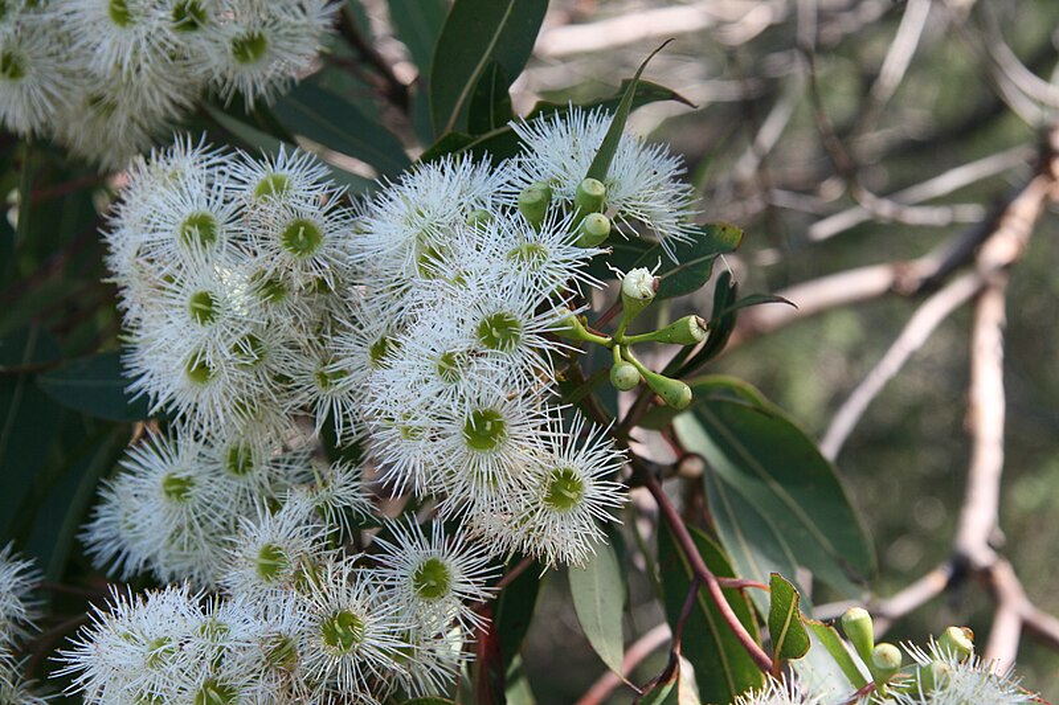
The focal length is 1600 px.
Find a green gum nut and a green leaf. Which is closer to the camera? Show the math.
Green gum nut: at (677, 332), depth ~ 30.2 cm
Green leaf: at (510, 142), depth ~ 34.9 cm
Compare the depths: 30.2 < 34.9
Answer: green gum nut
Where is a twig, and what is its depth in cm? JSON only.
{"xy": [707, 574], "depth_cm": 34.5}
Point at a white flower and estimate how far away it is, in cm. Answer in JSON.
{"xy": [625, 177], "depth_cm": 32.7}
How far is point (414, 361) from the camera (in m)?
0.303
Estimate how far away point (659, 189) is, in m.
0.330
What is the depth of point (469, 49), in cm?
39.9
